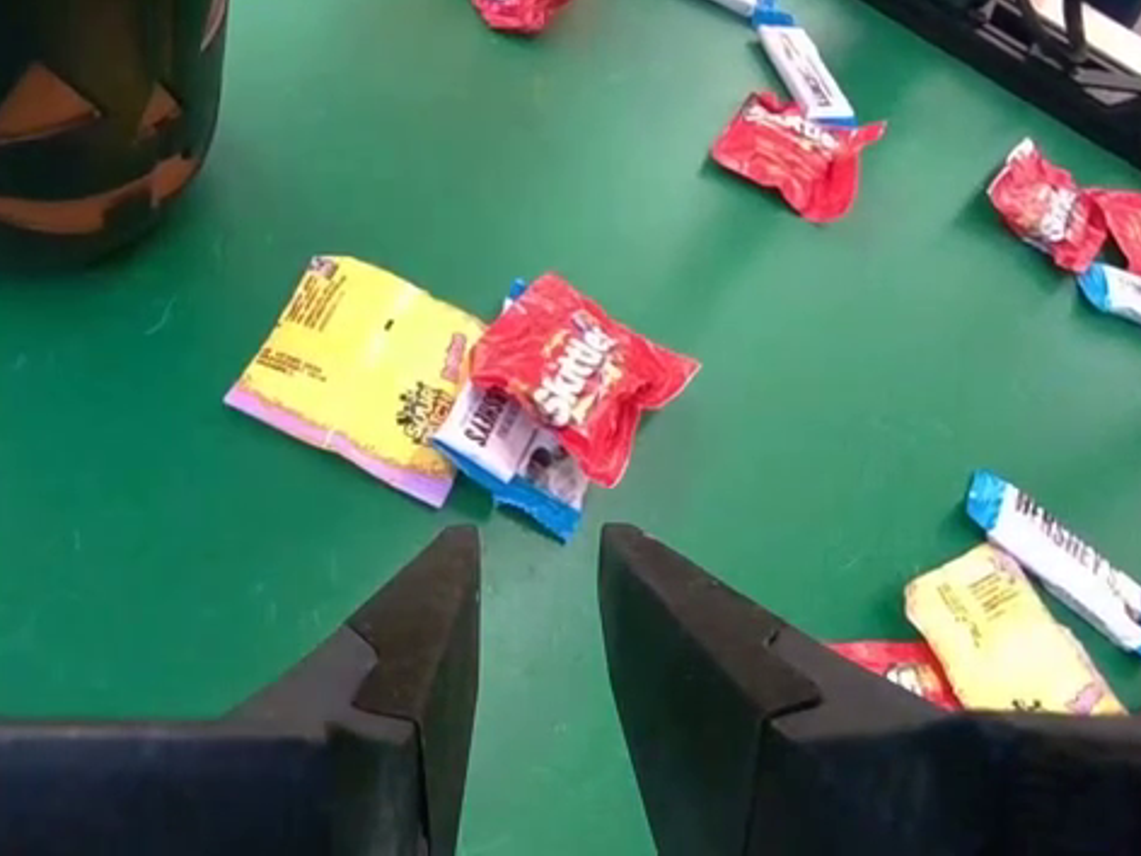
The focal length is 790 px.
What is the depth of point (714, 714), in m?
0.068
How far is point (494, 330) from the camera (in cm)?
29.1
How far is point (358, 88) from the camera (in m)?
0.358
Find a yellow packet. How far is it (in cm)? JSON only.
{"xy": [351, 383], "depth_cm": 27.8}
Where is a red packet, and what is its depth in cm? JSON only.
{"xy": [791, 153], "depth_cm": 39.8}
